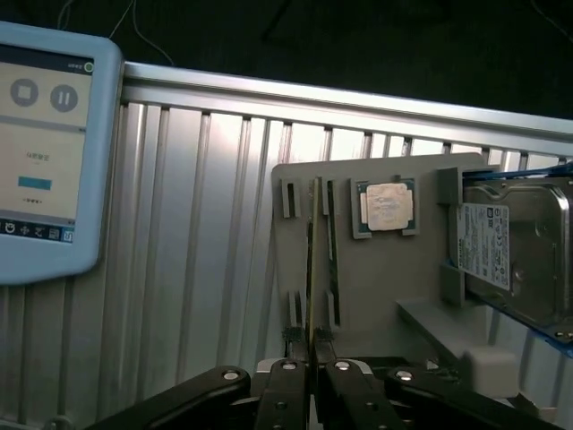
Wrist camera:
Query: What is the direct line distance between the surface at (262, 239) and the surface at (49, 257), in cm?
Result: They're about 19.2 centimeters apart.
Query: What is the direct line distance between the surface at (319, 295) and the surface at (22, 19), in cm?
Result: They're about 138.2 centimeters apart.
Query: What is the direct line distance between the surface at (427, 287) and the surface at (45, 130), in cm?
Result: They're about 38.6 centimeters apart.
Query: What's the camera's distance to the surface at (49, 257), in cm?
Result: The camera is 31.0 centimeters from the surface at (49, 257).
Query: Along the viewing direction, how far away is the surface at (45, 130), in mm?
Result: The surface at (45, 130) sits about 309 millimeters away.
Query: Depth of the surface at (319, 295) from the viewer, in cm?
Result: 34.6 centimeters or so.
